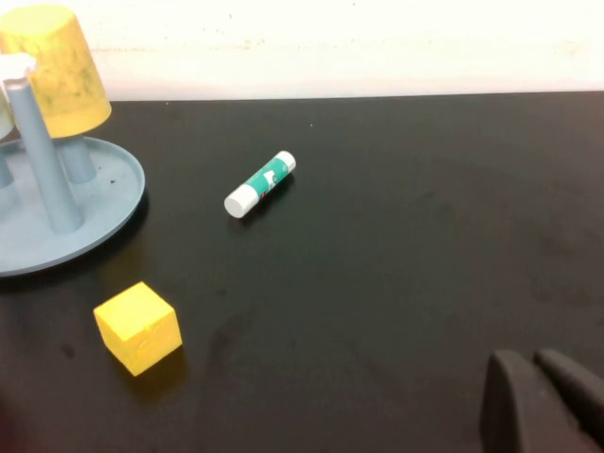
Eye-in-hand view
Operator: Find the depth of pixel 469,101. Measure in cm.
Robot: That's 60.9cm.
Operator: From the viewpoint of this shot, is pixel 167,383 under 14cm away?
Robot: No
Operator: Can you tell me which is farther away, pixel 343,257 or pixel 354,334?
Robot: Pixel 343,257, it's more distant.
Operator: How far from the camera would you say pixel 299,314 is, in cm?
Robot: Estimated at 37.9cm.
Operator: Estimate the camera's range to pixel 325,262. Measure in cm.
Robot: Roughly 41.7cm.
